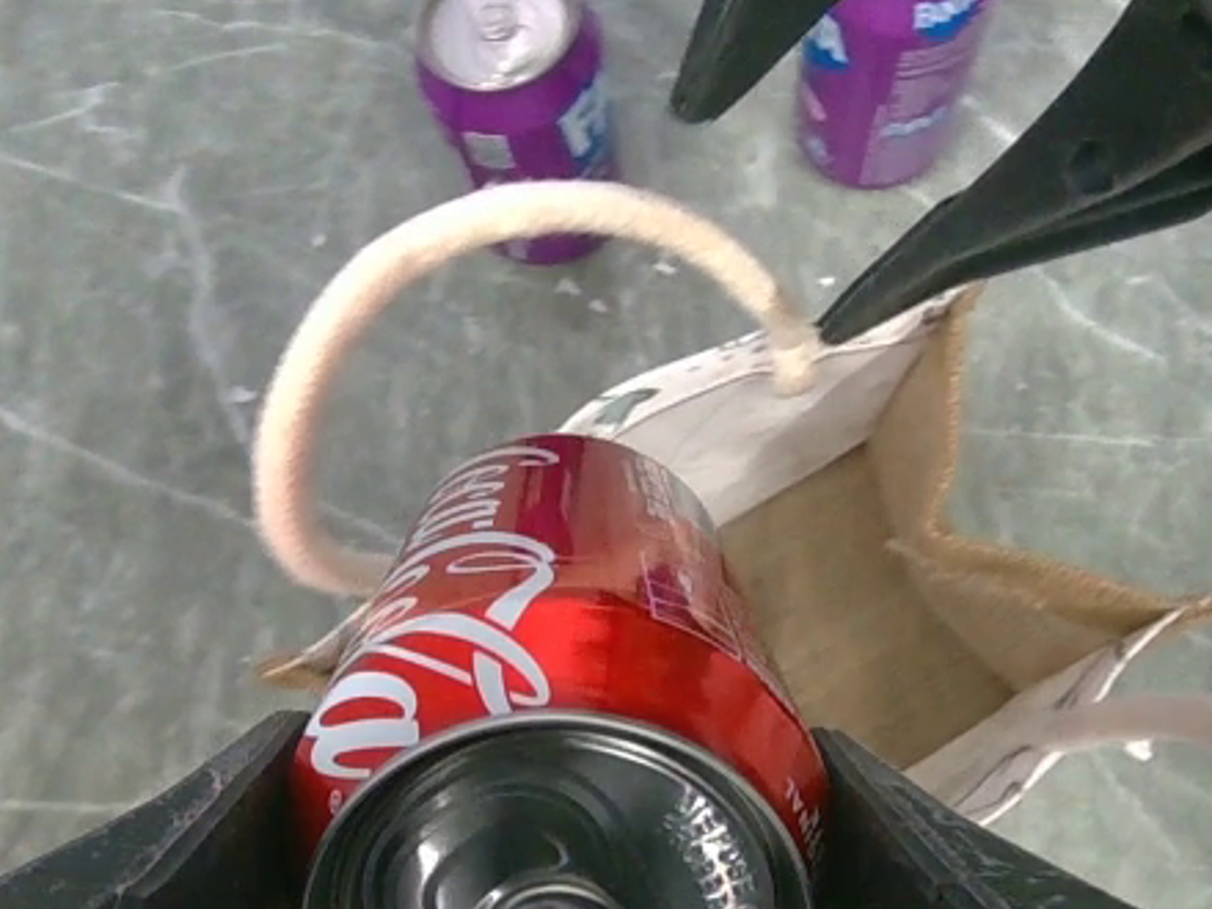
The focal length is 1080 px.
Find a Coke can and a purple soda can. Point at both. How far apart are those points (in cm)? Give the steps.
Coke can: at (560, 775), depth ≈ 10.9 cm
Purple soda can: at (510, 56), depth ≈ 35.0 cm
Difference in the image plane ≈ 20.0 cm
Depth difference = 35.0 − 10.9 = 24.1 cm
Total distance = √(difference in the image plane² + depth difference²) = √(20.0² + 24.1²) = 31.3 cm
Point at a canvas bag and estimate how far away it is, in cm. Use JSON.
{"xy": [970, 656], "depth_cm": 40.4}
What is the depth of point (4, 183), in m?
0.50
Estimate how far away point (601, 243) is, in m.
0.46
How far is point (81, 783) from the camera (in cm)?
44.4
